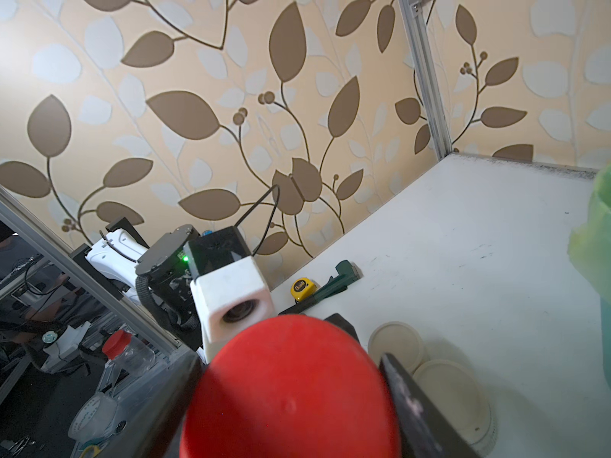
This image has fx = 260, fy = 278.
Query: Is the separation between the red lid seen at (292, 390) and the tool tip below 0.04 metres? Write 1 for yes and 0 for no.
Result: 1
